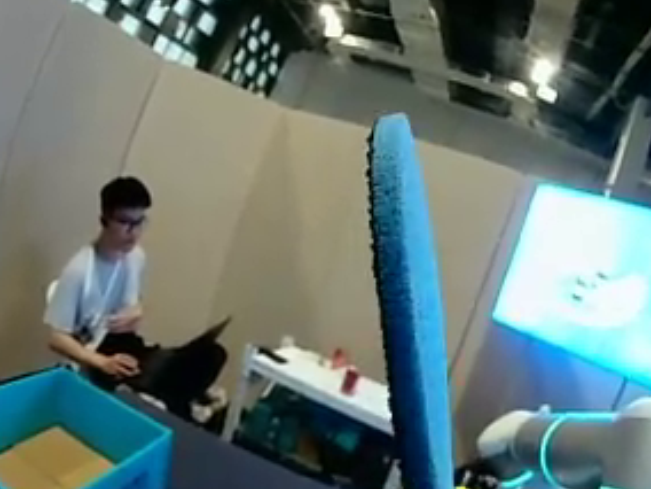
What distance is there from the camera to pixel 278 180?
9.306 ft

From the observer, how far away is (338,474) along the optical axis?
1.87 meters

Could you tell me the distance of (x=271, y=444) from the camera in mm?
2007

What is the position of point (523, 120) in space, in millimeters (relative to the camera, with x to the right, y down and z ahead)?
(2827, -1902, 6584)

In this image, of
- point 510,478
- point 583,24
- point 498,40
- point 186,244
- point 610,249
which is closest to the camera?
point 510,478

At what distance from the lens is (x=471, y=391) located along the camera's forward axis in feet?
7.15

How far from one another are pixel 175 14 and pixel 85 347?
15.493ft

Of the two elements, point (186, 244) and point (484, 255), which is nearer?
point (484, 255)

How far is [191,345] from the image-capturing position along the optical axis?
5.297ft

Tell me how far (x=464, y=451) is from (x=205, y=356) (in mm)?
1307

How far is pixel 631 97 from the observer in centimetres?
518.6

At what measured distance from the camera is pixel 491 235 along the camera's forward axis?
2263 mm

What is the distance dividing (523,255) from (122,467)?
179.0 centimetres

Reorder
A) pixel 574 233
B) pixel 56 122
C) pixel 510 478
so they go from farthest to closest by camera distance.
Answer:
pixel 56 122, pixel 574 233, pixel 510 478

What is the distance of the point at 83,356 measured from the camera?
1.73 meters

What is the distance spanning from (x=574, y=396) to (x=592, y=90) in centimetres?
518.9

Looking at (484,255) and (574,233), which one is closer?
(574,233)

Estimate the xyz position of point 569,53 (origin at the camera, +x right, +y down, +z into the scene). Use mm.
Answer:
(2897, -2510, 5223)

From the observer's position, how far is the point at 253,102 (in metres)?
2.82

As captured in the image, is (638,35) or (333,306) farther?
(638,35)

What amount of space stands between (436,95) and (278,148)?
15.796ft

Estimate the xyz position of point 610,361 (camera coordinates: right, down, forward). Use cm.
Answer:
(105.9, 42.9, 155.0)

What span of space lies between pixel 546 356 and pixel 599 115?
5273 mm
